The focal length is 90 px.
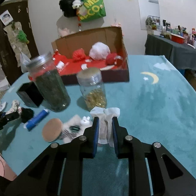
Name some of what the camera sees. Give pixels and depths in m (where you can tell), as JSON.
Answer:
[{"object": "black box", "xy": [30, 95], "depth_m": 0.199}, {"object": "crumpled white cloth", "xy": [107, 120], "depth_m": 0.121}, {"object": "cluttered grey table", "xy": [185, 49]}, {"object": "blue tube", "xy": [37, 119], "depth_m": 0.179}]

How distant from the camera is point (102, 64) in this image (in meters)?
0.340

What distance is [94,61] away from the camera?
37.9 cm

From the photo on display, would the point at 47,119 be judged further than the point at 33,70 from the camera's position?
Yes

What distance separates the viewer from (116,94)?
0.211 m

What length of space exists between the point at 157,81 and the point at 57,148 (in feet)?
0.881

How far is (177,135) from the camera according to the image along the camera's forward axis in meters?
0.106

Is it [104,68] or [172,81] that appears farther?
[104,68]

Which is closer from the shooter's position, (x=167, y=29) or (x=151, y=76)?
(x=151, y=76)

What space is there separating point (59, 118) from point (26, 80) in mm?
453

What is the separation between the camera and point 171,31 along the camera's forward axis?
1.959 feet

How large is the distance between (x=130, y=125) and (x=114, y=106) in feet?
0.175

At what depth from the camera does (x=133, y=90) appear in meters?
0.212

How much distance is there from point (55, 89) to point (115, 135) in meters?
0.143

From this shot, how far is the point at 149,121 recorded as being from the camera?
0.143 m

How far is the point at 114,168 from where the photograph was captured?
0.102m

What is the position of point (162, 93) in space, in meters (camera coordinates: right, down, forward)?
(0.151, -0.009, 0.182)

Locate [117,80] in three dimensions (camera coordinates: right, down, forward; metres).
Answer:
(0.052, -0.045, 0.240)
